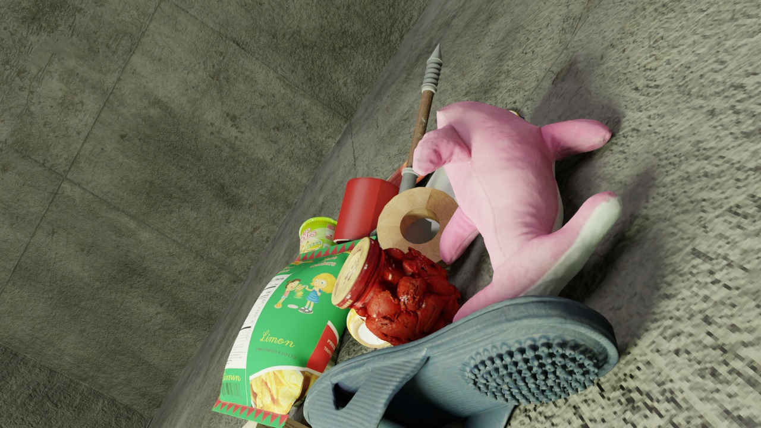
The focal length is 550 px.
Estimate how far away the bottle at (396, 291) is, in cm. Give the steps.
Edges: (349, 254), (450, 323)
Actual size ~ 11.6 cm
Size in the image = sqrt((450 - 349)**2 + (323 - 254)**2) = 122 px
Depth = focal length * actual size / size in the image = 550 * 11.6 / 122 = 52.3 cm
